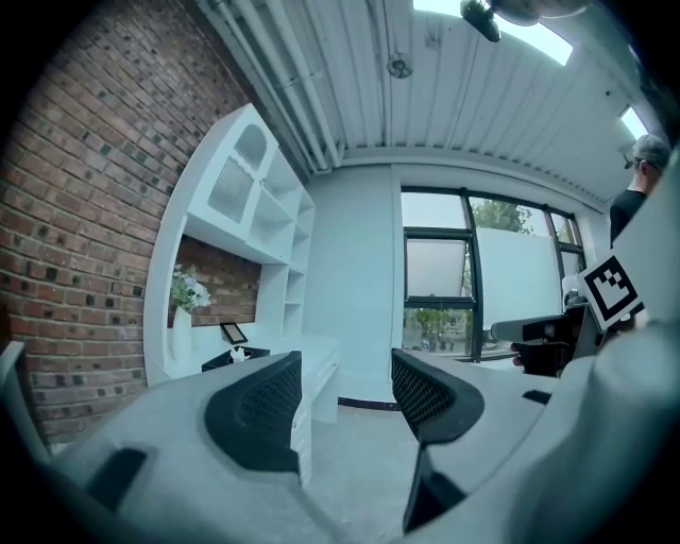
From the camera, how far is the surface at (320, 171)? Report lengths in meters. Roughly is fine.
1.70 meters.
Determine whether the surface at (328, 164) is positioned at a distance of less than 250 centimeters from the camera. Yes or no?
Yes.
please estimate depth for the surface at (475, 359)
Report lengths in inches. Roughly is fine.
55 inches.
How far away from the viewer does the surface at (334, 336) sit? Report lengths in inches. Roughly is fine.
57 inches.
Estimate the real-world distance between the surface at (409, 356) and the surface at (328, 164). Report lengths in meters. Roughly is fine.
2.05 meters.
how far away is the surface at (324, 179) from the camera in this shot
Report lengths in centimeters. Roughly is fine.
185 centimeters.
